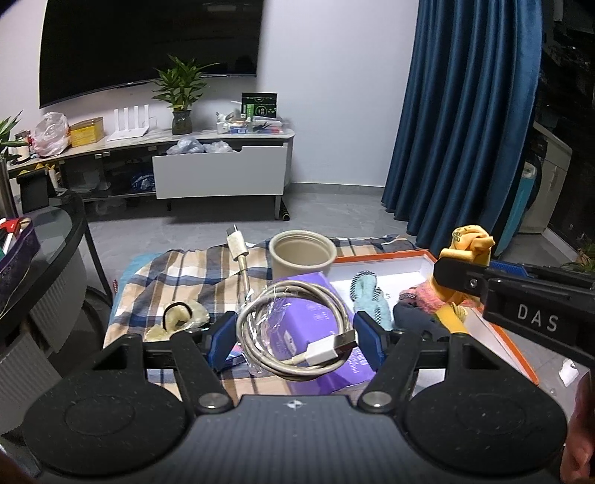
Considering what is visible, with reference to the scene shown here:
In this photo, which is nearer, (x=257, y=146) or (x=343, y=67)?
(x=257, y=146)

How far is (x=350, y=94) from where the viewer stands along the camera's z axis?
4.882 feet

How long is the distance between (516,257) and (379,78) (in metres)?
1.50

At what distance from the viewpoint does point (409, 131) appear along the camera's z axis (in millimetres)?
1425

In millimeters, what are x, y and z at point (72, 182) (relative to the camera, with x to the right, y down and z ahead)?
(-1243, -393, 1126)

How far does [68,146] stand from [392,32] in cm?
206.3

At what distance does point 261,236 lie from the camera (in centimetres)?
134.2

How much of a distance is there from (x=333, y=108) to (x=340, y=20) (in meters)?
0.60

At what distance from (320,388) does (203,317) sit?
0.20 m

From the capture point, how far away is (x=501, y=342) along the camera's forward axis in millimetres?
305

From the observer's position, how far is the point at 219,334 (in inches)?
4.45

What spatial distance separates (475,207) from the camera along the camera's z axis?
3.293ft

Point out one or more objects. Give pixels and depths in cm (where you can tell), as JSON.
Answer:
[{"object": "plaid cloth", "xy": [179, 276], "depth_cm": 45.0}, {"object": "black hair tie", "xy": [179, 316]}, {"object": "beige cup", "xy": [302, 256], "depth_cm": 40.9}, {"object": "light blue sock", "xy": [368, 294], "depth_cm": 40.8}, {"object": "purple box", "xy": [315, 334]}, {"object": "coiled white USB cable", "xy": [293, 327]}]

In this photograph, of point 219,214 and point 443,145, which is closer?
point 443,145

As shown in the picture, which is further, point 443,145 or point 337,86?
point 337,86

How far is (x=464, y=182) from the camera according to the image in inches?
41.13

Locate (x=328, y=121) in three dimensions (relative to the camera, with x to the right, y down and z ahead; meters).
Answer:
(0.204, -0.821, 1.578)

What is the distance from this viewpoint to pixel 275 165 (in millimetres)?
1209
